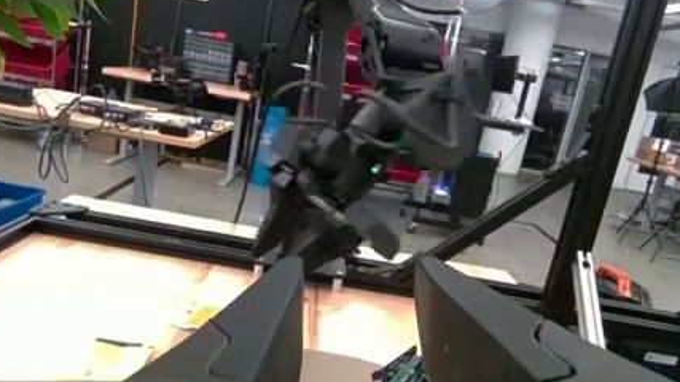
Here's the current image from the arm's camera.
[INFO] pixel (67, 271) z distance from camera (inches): 23.0
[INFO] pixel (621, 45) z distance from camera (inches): 25.8
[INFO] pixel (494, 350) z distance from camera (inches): 2.8
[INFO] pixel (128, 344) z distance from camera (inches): 18.6
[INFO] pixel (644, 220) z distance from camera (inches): 180.7
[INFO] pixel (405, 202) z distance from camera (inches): 157.4
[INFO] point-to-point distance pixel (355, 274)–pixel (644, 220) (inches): 184.5
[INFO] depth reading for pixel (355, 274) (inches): 28.0
